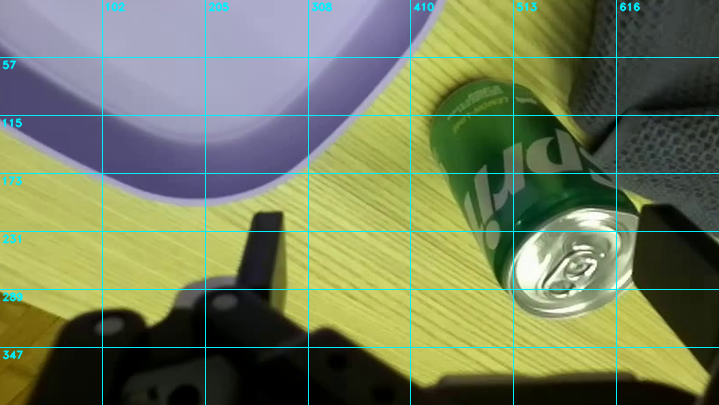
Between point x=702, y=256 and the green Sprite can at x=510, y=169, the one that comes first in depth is point x=702, y=256.
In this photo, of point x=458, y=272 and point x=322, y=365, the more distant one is point x=458, y=272.
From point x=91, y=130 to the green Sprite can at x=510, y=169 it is 0.178 m.
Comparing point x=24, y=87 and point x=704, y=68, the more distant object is point x=704, y=68.
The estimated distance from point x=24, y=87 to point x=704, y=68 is 0.302 m.
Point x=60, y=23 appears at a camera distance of 0.261 m.
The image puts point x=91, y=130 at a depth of 0.278 m.
